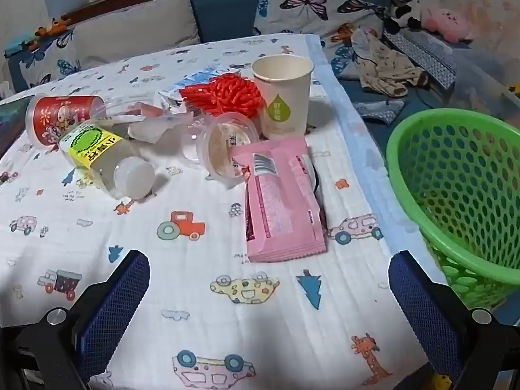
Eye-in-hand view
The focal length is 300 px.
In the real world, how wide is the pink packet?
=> 2.3 inches
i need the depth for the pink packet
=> 8.7 inches
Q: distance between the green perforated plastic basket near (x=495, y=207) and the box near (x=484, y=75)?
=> 18.1 inches
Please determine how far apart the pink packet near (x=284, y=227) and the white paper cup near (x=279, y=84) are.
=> 5.4 inches
